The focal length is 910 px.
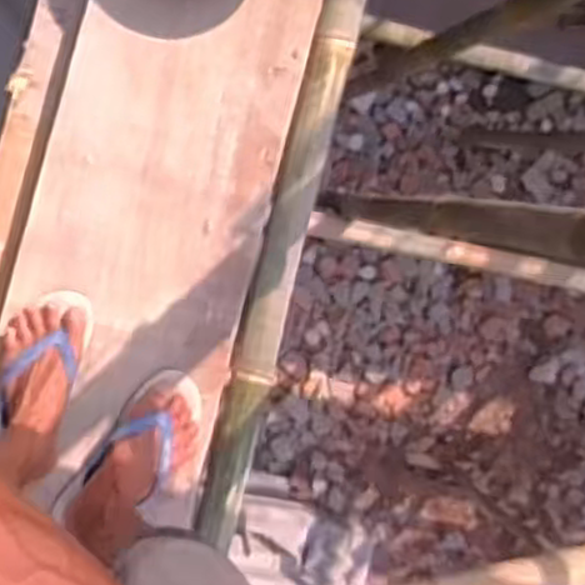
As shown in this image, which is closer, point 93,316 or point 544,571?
point 93,316

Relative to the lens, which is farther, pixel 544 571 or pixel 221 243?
pixel 544 571

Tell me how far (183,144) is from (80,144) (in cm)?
14.3

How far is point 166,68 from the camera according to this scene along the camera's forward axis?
124.9 cm

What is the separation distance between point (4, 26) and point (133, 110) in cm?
98.3

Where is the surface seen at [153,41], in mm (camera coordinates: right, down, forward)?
(-196, -351, 1236)

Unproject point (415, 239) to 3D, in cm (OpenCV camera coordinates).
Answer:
(29.3, -13.0, 217.4)

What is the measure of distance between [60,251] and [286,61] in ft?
1.373

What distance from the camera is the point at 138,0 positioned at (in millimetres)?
1246

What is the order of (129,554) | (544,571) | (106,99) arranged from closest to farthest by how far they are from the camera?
(129,554) < (106,99) < (544,571)

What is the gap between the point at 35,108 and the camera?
1278 millimetres

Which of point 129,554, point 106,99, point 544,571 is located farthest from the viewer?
point 544,571

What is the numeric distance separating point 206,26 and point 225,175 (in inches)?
8.48

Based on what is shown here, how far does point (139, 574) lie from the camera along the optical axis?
80.6 cm

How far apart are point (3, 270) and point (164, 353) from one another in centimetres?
25.8

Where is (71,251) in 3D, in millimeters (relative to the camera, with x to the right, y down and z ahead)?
(-305, -57, 1250)

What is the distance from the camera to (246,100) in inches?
50.43

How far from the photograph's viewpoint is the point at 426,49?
1.880 metres

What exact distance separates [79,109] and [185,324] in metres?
0.335

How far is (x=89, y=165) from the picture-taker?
4.082ft

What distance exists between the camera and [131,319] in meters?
1.277

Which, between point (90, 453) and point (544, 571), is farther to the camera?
point (544, 571)

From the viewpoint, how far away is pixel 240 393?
4.444 feet
